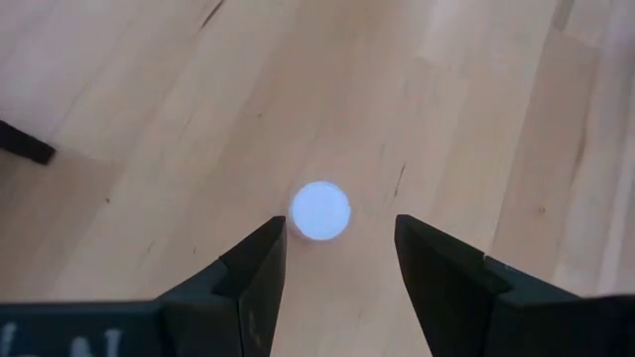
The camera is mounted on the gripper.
Query: Range to the point at column 144, row 79 (cm)? Reply in plain English.
Result: It's roughly 20.8 cm from the lens.
Query: How far from the camera would you say the point at column 323, row 279 is (cm)? Reply in plain English.
Result: Somewhere near 19.7 cm.
Query: Need depth of the point at column 142, row 230 from the camera. Answer in cm. Reply in plain English.
Result: It's about 18.9 cm away.
Query: Camera-to-point at column 313, row 252 range (cm)? Reply in plain English.
Result: Estimated at 20.0 cm.
Query: Tell me the distance from the camera to the point at column 293, row 327. Answer in cm. Reply in plain English.
Result: 18.9 cm, roughly.
Query: What distance is there between the point at column 323, row 279 and the point at column 17, row 41 (cm)? Reply in plain English.
Result: Looks like 24.3 cm.
Query: Camera distance of the point at column 17, row 41 (cm)? Reply in plain English.
Result: It's 20.2 cm away.
Query: From the camera, how far is the point at column 82, row 298 (cm)? Reply in plain English.
Result: About 17.7 cm.
